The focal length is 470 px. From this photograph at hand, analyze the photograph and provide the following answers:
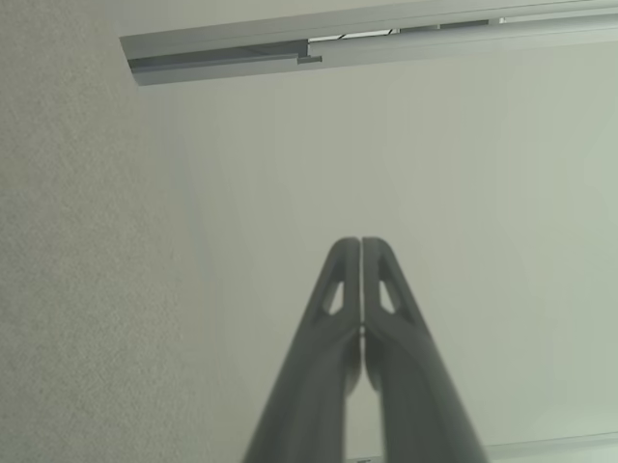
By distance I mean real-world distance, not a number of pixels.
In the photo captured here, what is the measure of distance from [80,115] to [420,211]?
0.551 m

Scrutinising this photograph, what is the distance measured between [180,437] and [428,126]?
1.641 feet

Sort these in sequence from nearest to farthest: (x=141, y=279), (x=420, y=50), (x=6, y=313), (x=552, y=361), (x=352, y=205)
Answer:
(x=6, y=313)
(x=141, y=279)
(x=420, y=50)
(x=352, y=205)
(x=552, y=361)

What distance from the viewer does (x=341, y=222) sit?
76.5 cm

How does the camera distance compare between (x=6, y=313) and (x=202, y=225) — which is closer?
(x=6, y=313)

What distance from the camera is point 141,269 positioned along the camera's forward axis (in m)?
0.327

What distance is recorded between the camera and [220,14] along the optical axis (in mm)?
608

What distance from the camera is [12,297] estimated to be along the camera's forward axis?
0.204 metres

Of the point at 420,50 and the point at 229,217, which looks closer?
the point at 420,50

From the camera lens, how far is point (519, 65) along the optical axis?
0.598 meters

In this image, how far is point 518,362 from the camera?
90.8 cm

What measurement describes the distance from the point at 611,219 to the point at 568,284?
14.2cm

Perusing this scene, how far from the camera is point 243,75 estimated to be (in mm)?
649

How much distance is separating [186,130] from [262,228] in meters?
0.192

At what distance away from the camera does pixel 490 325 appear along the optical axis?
2.798ft

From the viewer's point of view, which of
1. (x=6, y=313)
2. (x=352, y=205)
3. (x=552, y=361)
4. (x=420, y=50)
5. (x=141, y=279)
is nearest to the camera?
(x=6, y=313)

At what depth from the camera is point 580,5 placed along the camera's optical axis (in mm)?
543

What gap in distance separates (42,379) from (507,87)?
2.008 feet

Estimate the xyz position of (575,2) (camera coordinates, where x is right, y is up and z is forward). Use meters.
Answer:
(0.329, 0.285, 0.540)

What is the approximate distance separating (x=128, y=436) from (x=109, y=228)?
4.71 inches

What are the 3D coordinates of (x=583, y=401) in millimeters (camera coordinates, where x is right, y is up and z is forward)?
(603, -379, 982)

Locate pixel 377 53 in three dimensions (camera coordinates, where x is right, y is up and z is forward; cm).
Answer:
(9.0, 23.6, 61.6)

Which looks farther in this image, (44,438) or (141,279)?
(141,279)
